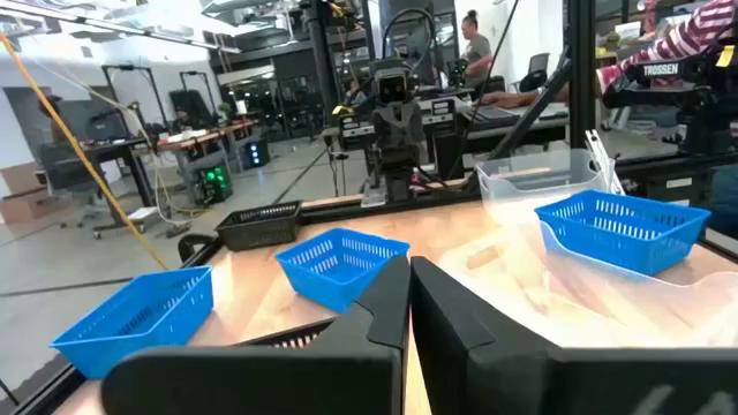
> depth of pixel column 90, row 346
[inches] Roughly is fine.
15 inches
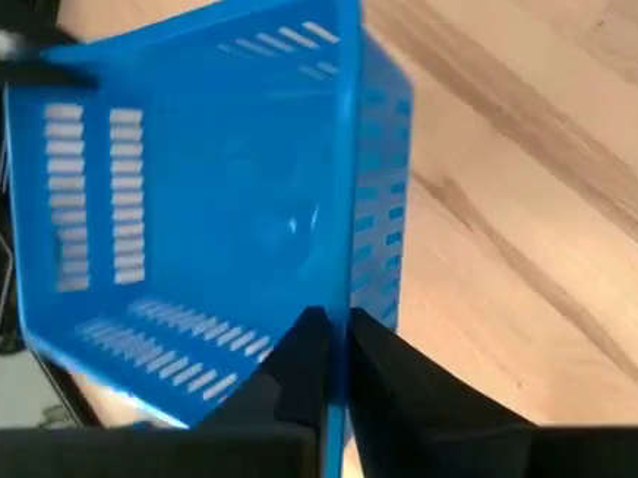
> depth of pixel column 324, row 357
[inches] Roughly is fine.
3 inches
